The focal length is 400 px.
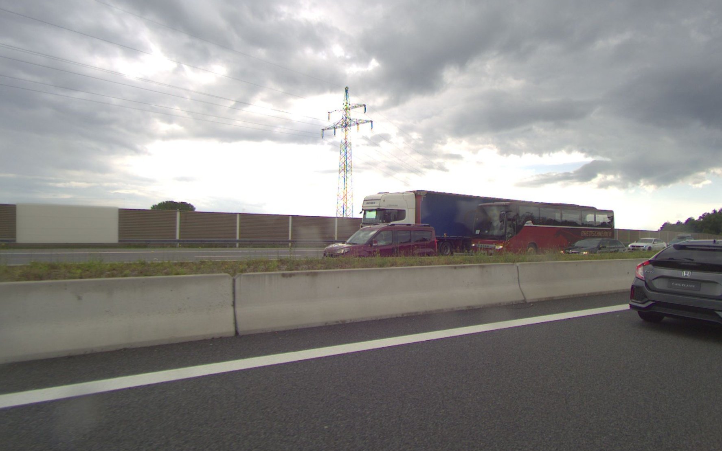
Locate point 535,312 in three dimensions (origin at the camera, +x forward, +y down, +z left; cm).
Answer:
(718, 149, -310)

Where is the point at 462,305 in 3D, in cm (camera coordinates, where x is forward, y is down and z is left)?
(757, 144, -191)

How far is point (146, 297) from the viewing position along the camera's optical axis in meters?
4.97

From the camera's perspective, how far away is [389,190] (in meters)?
24.4

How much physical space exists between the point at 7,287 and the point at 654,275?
24.3ft

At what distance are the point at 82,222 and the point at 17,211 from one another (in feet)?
12.9

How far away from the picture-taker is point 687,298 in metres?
4.73

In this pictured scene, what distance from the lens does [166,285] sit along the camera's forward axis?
512cm

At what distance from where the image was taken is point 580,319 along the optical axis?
5.53 metres

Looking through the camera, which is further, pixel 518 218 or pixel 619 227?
pixel 619 227

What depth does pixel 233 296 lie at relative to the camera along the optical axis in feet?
18.2

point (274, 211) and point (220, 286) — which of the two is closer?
point (220, 286)

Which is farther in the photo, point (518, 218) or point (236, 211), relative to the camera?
point (236, 211)

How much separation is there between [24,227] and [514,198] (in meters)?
35.2

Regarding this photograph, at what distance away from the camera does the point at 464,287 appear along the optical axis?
7.86 metres

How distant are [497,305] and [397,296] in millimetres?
2284

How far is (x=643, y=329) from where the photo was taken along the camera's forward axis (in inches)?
192

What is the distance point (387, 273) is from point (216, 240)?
31.0 meters

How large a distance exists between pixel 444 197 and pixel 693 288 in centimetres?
2113

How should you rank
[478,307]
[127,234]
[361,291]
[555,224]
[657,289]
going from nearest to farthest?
1. [657,289]
2. [361,291]
3. [478,307]
4. [555,224]
5. [127,234]

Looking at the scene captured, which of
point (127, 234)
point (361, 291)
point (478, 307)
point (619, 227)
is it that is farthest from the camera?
point (619, 227)

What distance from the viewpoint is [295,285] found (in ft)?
19.8

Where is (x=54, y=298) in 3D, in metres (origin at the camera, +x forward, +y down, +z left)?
(4.50, 0.80, 3.49)
